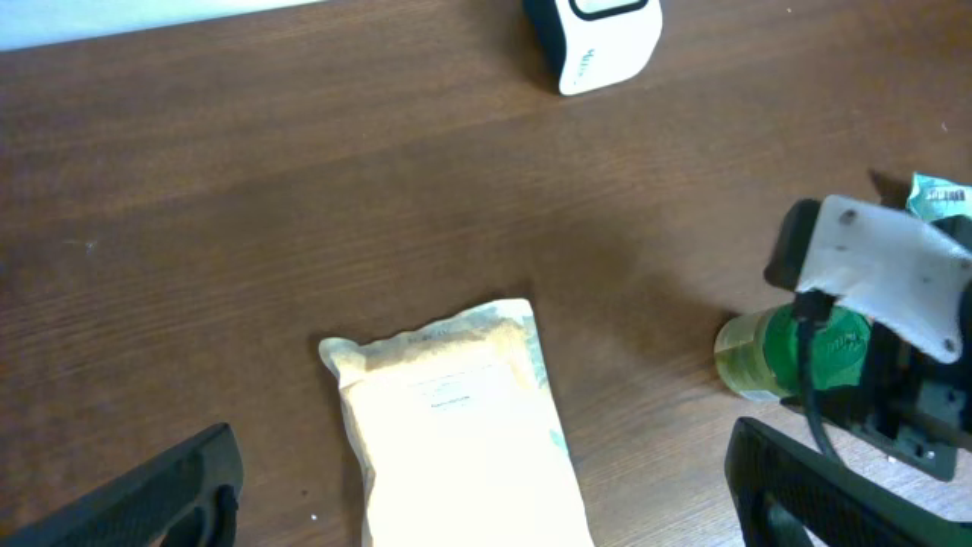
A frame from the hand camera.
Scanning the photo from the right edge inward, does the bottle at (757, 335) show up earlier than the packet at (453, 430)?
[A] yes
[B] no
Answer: [A] yes
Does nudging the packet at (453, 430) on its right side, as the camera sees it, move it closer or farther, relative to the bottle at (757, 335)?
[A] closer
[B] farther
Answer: [B] farther
